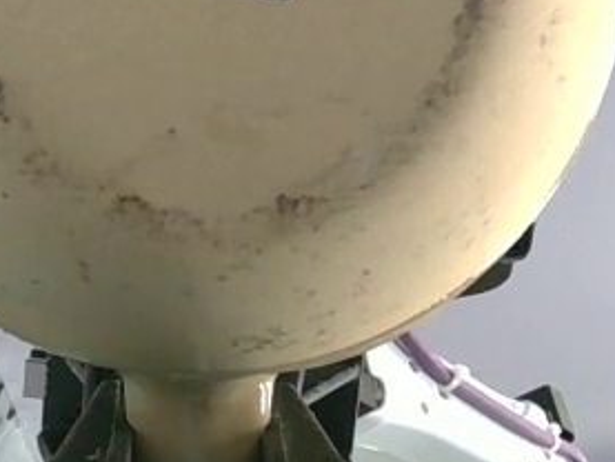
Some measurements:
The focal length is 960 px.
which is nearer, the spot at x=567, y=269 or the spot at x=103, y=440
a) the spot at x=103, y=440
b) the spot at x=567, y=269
a
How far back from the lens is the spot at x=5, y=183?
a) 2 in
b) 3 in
b
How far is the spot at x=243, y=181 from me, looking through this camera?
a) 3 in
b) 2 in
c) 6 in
a
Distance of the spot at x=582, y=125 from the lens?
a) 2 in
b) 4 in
b
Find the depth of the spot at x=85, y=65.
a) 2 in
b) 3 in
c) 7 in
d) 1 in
b
